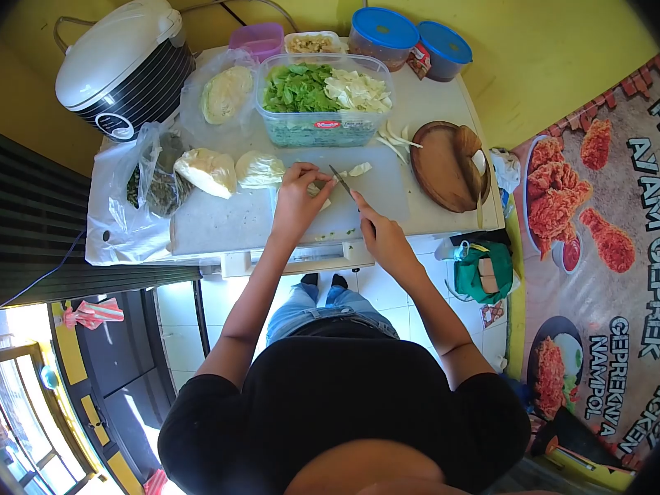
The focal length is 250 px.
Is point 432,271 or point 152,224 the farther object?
point 432,271

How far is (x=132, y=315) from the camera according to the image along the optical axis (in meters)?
1.122

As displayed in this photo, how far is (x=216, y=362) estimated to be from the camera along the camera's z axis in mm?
300

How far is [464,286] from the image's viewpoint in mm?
1343

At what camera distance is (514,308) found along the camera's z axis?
1370 mm

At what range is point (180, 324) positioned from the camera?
1214 mm

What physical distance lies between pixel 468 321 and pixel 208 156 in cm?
167.9

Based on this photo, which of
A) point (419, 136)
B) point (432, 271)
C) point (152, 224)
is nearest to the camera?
point (152, 224)

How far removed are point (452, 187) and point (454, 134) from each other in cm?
11.4

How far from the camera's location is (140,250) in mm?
380

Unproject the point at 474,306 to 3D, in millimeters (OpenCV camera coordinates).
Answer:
(945, 388, 1435)

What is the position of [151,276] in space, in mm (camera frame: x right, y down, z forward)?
(-674, 112, 783)

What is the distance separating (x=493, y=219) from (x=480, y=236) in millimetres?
1037

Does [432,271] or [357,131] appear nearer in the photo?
[357,131]

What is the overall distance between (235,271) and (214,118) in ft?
0.929

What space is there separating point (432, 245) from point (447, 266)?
0.532 feet

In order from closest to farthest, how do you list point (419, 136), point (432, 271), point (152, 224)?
point (152, 224), point (419, 136), point (432, 271)

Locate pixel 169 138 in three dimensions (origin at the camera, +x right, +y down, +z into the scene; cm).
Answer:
(-29.4, -20.1, 36.6)

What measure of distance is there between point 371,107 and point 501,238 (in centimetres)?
147.4

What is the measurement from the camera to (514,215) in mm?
1349

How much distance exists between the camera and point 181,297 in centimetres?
123.0

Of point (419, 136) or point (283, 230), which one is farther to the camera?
point (419, 136)

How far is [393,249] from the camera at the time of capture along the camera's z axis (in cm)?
35.9
